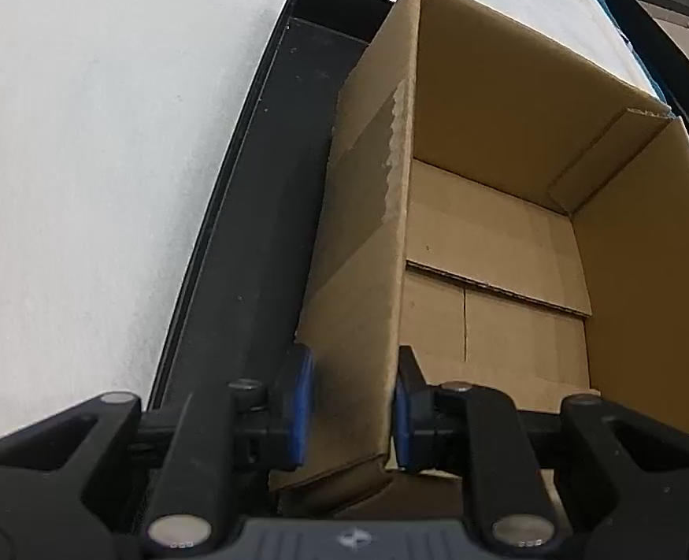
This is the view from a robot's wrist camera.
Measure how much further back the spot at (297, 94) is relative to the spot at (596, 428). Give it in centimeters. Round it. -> 22
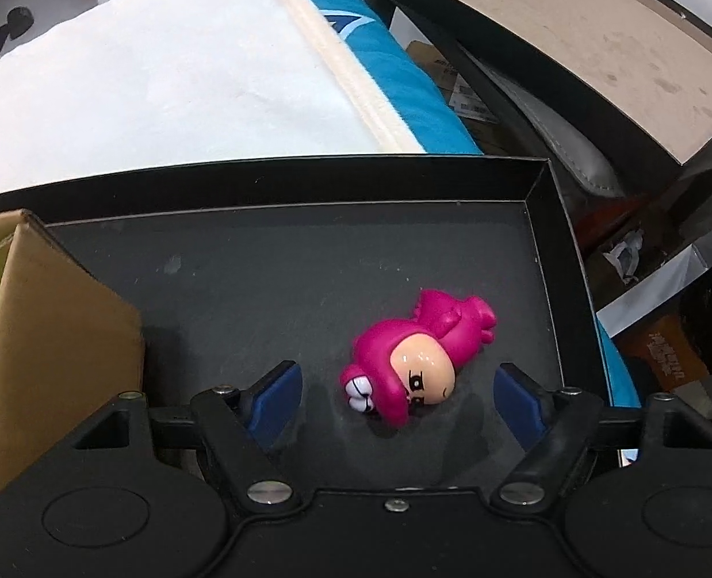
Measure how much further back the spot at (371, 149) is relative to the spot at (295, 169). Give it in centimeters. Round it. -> 4
